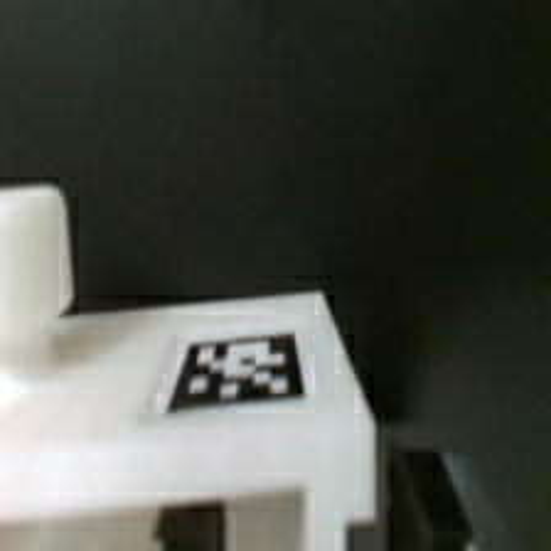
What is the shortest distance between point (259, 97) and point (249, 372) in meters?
0.04

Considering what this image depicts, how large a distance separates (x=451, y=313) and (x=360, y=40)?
0.04 metres

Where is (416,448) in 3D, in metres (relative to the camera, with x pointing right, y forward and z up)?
(0.035, 0.100, -0.026)

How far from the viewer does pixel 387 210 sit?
9.1cm

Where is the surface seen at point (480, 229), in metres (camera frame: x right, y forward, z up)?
(0.048, 0.093, 0.005)

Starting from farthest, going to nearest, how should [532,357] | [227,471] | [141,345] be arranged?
1. [532,357]
2. [141,345]
3. [227,471]

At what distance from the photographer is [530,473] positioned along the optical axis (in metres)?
0.10

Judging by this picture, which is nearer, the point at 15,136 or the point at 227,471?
the point at 227,471

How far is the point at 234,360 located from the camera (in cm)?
6.5

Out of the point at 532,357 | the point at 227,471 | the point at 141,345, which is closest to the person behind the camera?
the point at 227,471

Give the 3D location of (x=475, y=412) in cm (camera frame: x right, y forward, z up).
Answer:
(5.0, 9.9, -2.0)

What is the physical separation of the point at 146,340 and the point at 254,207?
2.9 cm

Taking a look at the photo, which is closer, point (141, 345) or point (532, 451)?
point (141, 345)

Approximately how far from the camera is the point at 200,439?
0.159ft

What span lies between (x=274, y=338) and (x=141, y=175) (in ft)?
0.13

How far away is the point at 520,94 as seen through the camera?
0.09 meters

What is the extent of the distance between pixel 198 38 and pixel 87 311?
0.144ft

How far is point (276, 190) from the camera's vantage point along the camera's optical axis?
3.50 inches

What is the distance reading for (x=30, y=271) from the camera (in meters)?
0.06

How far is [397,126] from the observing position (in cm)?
8.8

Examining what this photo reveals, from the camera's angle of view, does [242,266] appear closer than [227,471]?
No

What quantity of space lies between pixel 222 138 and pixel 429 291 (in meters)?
0.05

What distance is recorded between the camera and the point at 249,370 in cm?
6.2
